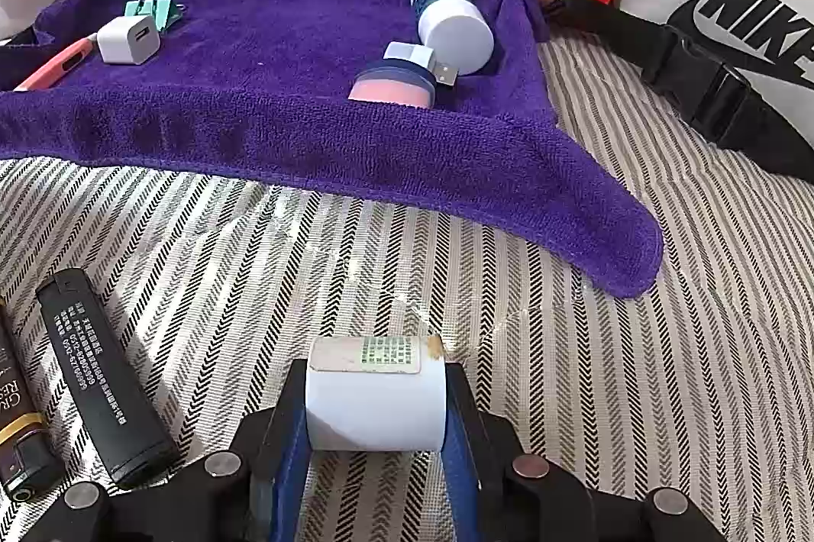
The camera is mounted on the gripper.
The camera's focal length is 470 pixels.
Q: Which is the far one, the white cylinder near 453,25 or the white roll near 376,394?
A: The white cylinder.
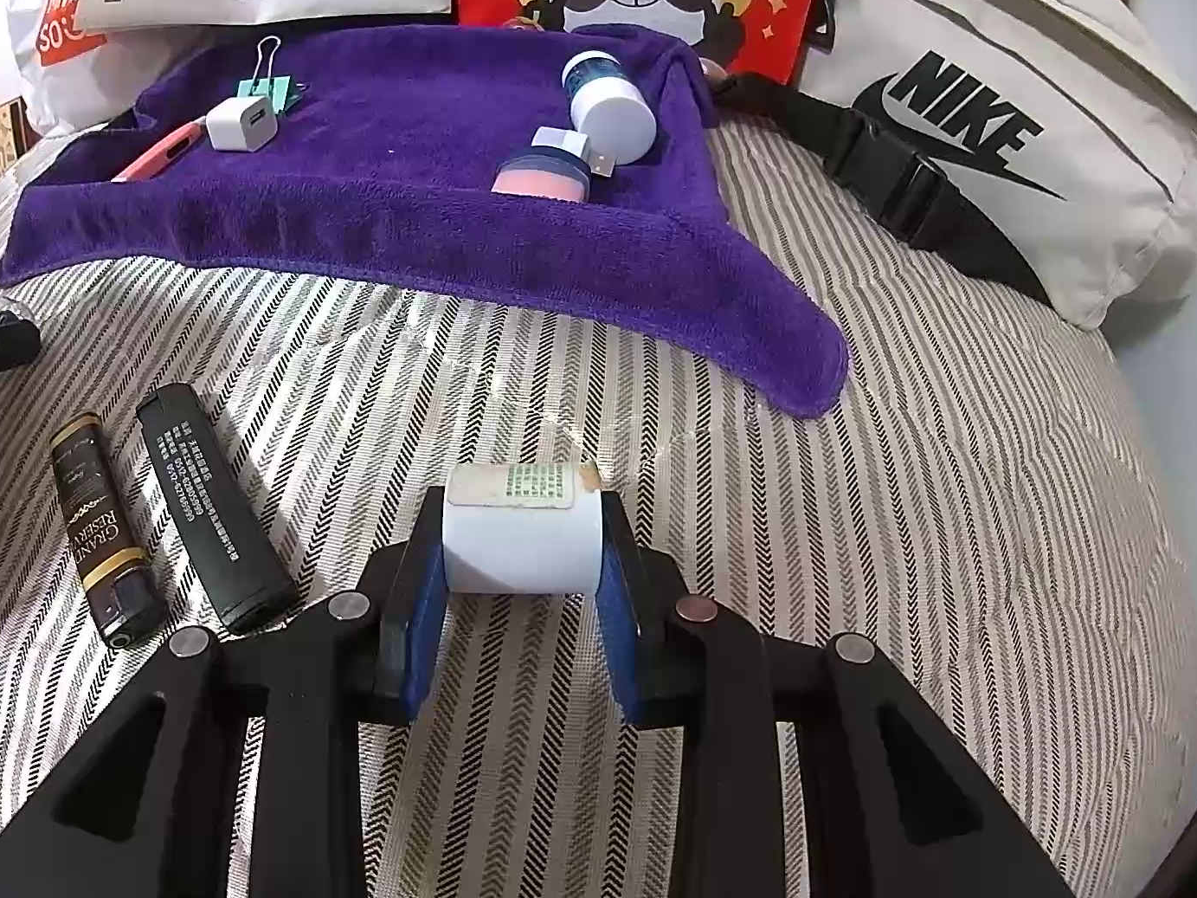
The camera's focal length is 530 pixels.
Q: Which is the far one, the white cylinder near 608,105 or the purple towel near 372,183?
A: The white cylinder.
